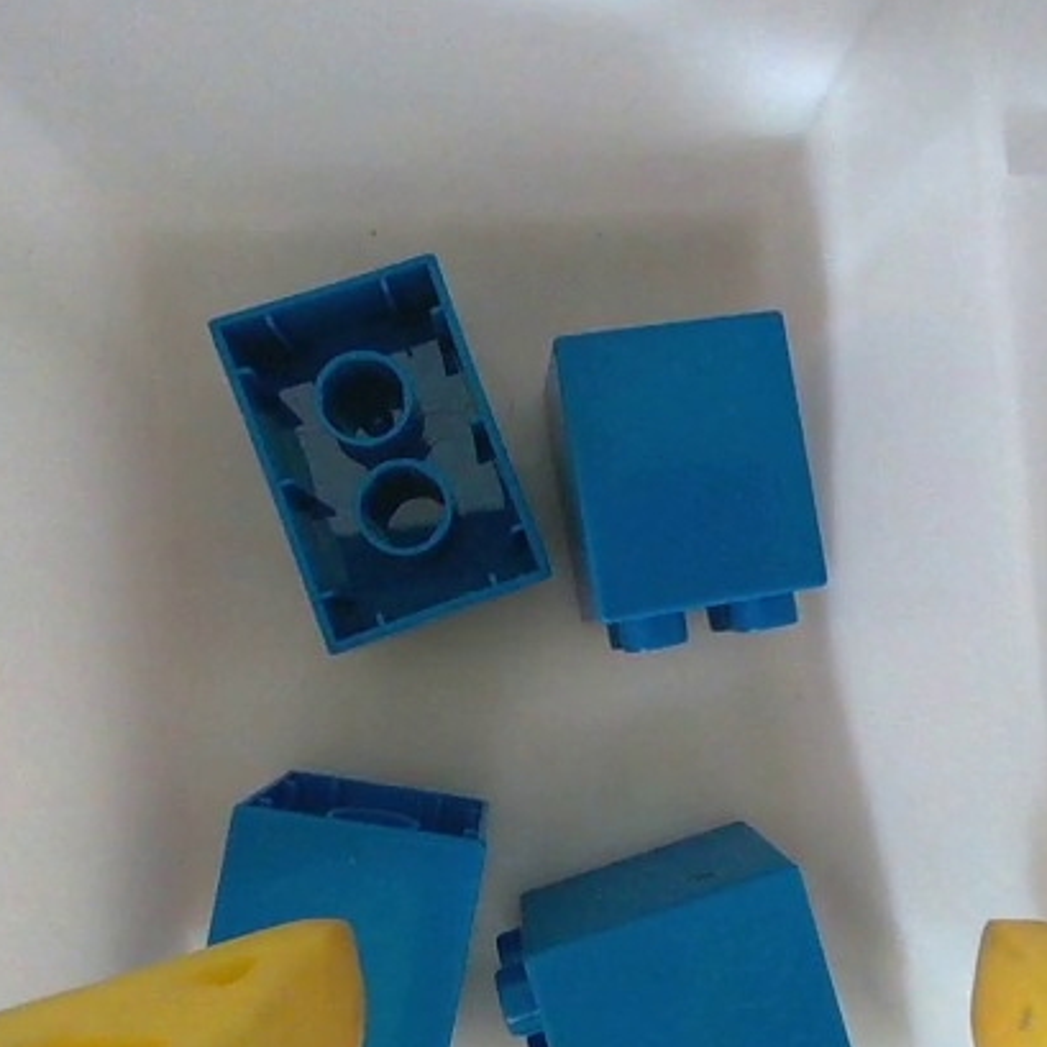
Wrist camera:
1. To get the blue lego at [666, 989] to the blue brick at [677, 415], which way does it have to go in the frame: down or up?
Up.
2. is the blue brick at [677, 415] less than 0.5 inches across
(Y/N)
N.
